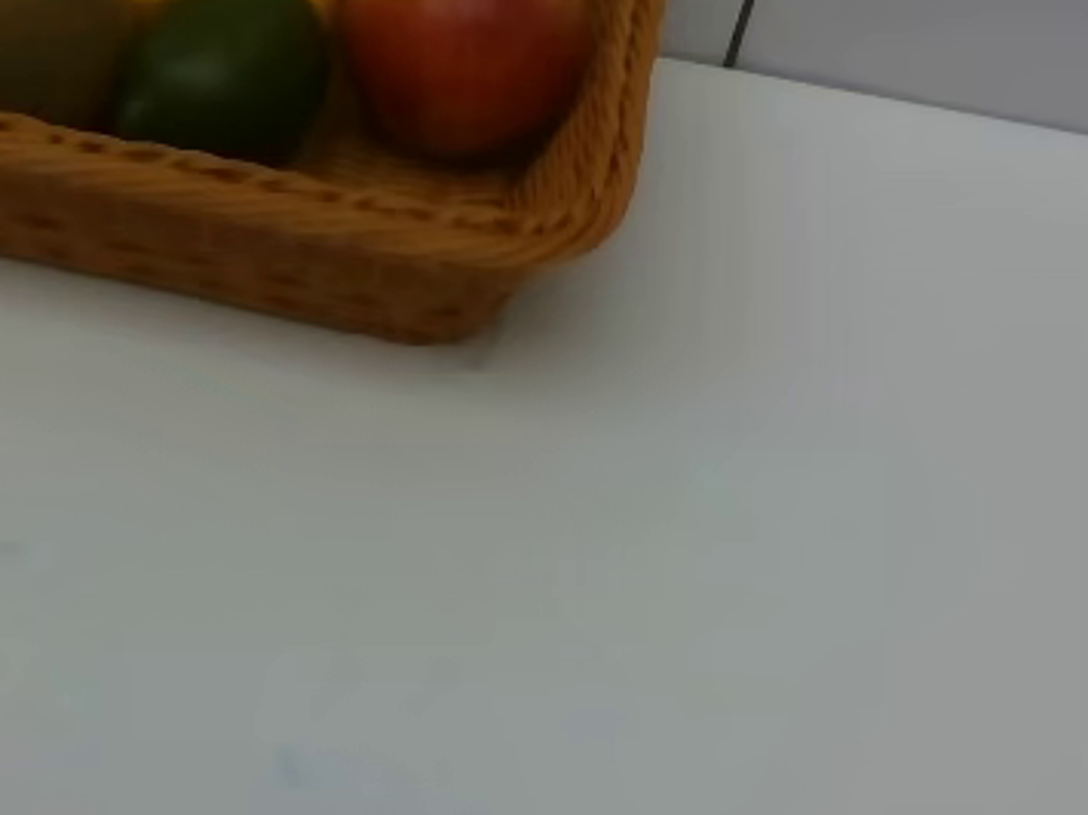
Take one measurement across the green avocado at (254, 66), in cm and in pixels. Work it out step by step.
Actual size ≈ 6.0 cm
Edges: (135, 44), (328, 80)
Size in pixels = √((328 - 135)² + (80 - 44)²) = 196 px
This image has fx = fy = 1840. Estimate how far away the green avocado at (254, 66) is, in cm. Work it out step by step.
Depth = focal length · actual size / size in pixels = 1840 · 6.0 / 196 = 56.3 cm
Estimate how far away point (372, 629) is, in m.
0.486
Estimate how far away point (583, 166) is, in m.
0.535
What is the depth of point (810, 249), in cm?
61.6
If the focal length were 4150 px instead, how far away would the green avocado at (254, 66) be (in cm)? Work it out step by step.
Depth = focal length · actual size / size in pixels = 4150 · 6.0 / 196 = 127.0 cm
